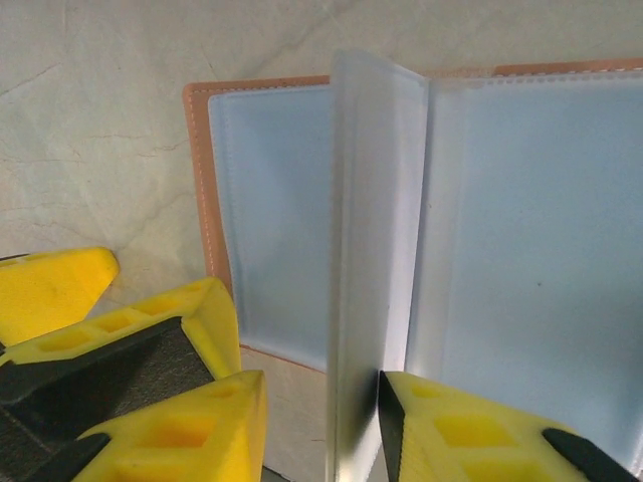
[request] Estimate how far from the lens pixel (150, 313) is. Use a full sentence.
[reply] In camera coordinates, pixel (150, 313) has a depth of 107 mm.
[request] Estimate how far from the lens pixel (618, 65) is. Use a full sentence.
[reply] In camera coordinates, pixel (618, 65) has a depth of 89 mm.
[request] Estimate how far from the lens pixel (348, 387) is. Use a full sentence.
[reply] In camera coordinates, pixel (348, 387) has a depth of 91 mm.
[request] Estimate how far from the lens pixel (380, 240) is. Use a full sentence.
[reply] In camera coordinates, pixel (380, 240) has a depth of 91 mm.
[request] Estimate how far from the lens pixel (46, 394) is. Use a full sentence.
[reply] In camera coordinates, pixel (46, 394) has a depth of 76 mm.
